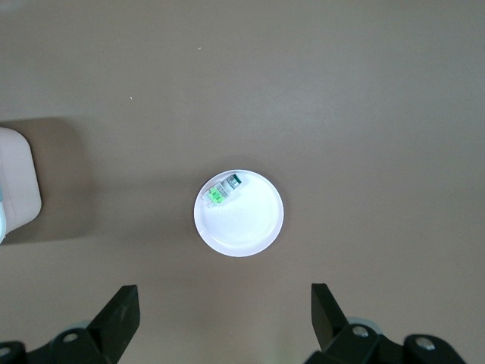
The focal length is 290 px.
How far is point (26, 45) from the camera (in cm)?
57.1
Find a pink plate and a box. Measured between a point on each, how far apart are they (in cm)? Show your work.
Pink plate: at (250, 219), depth ≈ 62.2 cm
Box: at (16, 182), depth ≈ 53.4 cm
Gap across the image ≈ 44.0 cm
Depth gap = 62.2 − 53.4 = 8.8 cm
Distance = √(gap across the image² + depth gap²) = √(44.0² + 8.8²) = 44.9 cm
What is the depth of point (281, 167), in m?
0.607
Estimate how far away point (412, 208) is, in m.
0.619
